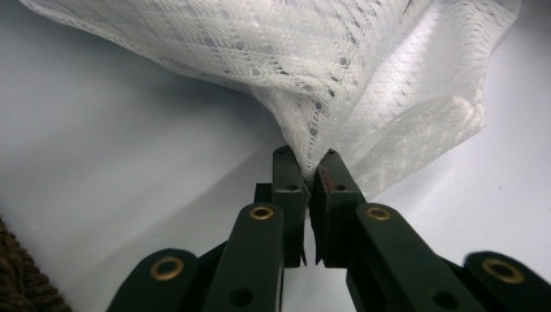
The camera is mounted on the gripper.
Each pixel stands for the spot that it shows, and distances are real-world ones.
Now find how far point (40, 81) is from point (72, 31).
=> About 23 mm
Out of point (40, 81) and point (387, 233), which one is the farther away?
=> Point (40, 81)
How far away from the viewer does point (31, 82) sit?
=> About 101 mm
how far point (328, 178) from point (294, 161)
=> About 14 mm
